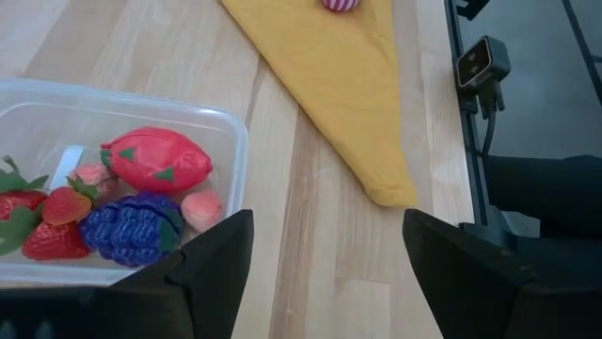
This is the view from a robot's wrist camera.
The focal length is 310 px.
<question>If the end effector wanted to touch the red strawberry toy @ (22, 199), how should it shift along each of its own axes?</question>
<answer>7.3in to the left, 1.0in down, 2.9in forward</answer>
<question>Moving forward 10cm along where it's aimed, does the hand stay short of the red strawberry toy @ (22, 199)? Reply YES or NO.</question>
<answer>NO</answer>
